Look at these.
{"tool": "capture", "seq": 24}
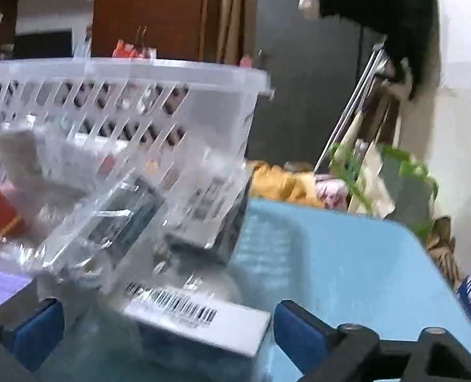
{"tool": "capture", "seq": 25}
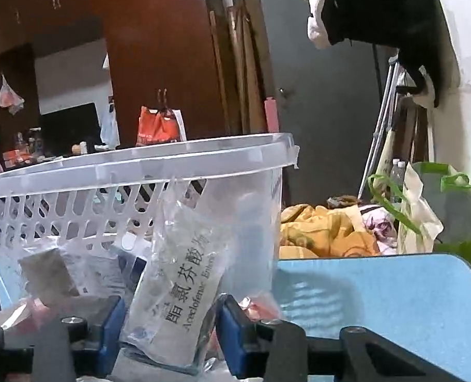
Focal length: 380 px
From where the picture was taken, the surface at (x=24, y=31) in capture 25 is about 8.7 feet away.
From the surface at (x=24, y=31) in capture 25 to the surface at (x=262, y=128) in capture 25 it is 6.9 feet.
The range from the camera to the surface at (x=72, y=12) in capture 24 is 9.3 feet.
